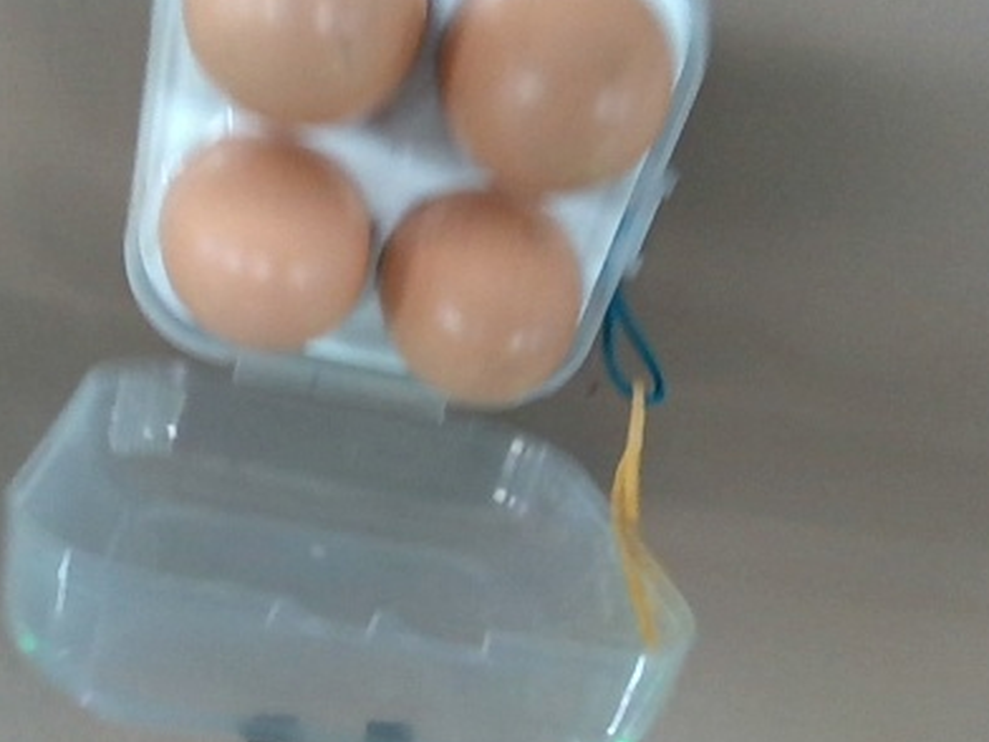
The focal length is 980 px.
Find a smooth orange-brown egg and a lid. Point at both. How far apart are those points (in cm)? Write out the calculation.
Smooth orange-brown egg: pixel (266, 223), depth ≈ 17.6 cm
Lid: pixel (266, 564), depth ≈ 19.5 cm
Difference across the image ≈ 6.4 cm
Depth difference = 19.5 - 17.6 = 1.9 cm
Straight-line distance = sqrt(difference across the image^2 + depth difference^2) = sqrt(6.4^2 + 1.9^2) = 6.7 cm
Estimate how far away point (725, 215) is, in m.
0.232
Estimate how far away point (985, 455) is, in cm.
27.7
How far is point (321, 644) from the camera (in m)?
0.169
